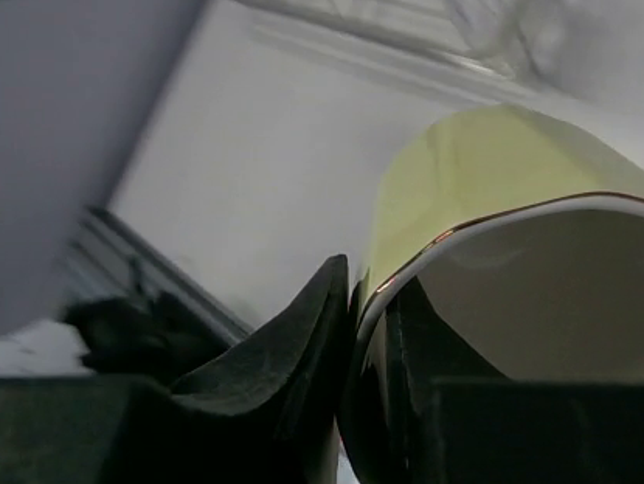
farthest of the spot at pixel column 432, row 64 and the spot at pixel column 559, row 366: the spot at pixel column 432, row 64
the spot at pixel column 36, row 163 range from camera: 74.7cm
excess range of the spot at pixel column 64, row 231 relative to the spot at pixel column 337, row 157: 21.9cm
